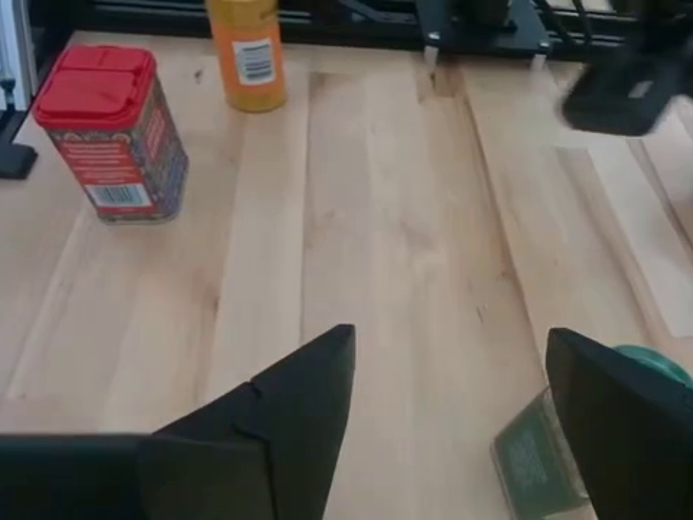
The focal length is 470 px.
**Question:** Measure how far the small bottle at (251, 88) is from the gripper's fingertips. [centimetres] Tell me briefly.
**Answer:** approx 31.0 cm

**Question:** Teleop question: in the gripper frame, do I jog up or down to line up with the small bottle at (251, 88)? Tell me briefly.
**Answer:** Move the gripper up.

